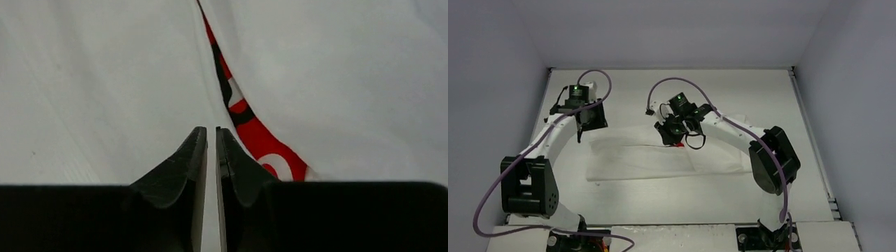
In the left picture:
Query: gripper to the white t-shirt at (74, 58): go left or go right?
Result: left
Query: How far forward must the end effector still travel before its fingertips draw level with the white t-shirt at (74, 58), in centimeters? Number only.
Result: 8.0
